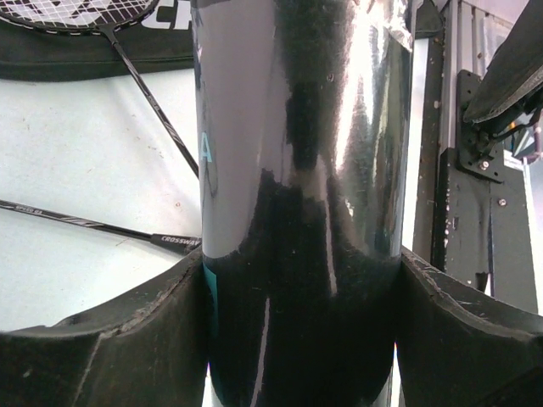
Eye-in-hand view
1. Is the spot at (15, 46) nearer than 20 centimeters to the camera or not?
no
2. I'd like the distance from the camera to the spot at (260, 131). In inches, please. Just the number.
3.4
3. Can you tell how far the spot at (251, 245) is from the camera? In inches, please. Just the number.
3.7
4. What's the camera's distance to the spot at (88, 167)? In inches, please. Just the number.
14.2
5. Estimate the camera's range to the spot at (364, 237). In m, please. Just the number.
0.092
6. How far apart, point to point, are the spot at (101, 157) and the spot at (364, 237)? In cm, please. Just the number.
33.6
